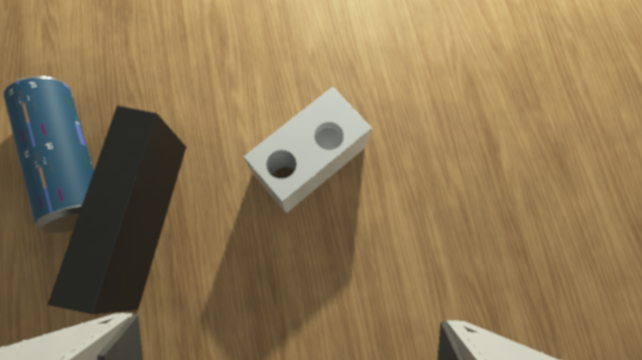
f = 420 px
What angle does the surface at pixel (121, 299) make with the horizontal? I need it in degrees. 90 degrees
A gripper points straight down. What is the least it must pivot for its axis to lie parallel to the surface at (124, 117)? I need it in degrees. 90 degrees
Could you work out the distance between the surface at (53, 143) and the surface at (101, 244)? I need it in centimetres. 11.4 centimetres
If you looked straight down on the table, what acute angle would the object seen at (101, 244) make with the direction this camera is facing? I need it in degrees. 8 degrees
